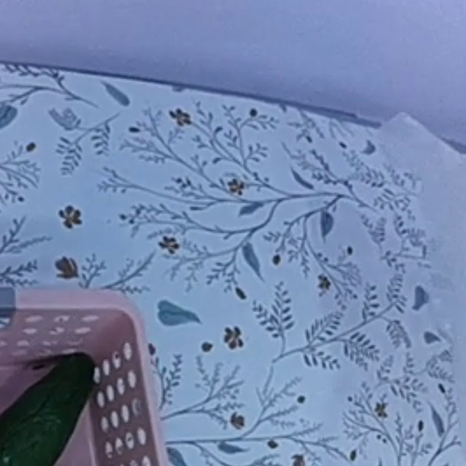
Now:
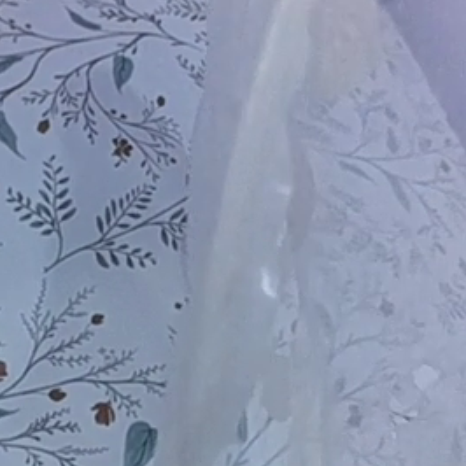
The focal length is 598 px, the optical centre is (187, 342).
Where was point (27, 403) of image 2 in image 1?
[254, 446]
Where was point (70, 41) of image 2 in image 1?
[294, 195]
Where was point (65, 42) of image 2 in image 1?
[290, 196]
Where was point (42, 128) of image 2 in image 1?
[275, 261]
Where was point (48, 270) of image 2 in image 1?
[274, 361]
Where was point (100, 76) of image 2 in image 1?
[312, 226]
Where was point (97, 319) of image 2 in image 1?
[301, 399]
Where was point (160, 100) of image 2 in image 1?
[349, 250]
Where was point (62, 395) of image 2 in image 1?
[275, 445]
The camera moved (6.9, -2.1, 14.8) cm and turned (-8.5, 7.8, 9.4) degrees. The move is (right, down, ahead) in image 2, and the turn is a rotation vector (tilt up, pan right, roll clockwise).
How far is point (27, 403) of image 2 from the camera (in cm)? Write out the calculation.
In image 1: (254, 446)
Lens distortion: small
Corrected for the turn = (254, 446) rotated by (8.5, -7.8, -9.4) degrees = (181, 351)
Parallax in x = 181 - 27 = 154 px
Pixels from centre = 181 - 187 = -6 px
Depth = (focal length * move right - pixels from centre * move ahead) / parallax = (598 * 6.9 - (-6) * 14.8) / 154 = (4126.2 - (-88.8)) / 154 = 4215 / 154 = 27.4 cm
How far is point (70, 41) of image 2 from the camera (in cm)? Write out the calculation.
In image 1: (294, 195)
Lens distortion: too large to triangulate
Estimated depth ~ 33.3 cm
